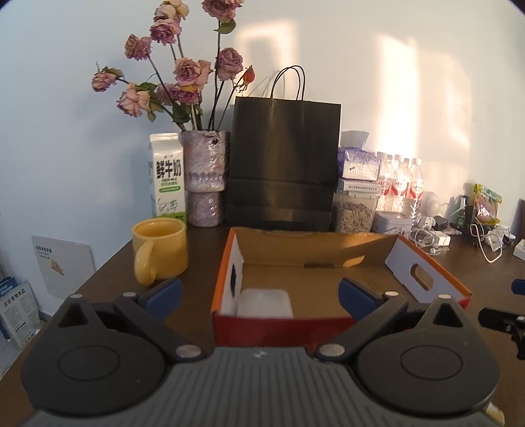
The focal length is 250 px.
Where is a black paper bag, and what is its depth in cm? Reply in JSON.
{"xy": [283, 144], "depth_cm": 55.5}
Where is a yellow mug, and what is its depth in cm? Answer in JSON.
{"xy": [159, 239], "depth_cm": 35.2}
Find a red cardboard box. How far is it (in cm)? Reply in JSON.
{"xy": [305, 264], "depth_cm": 44.5}
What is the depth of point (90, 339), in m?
0.053
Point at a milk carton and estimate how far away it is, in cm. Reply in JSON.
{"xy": [166, 165], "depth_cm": 50.8}
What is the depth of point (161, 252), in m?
0.358
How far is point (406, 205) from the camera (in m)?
0.662
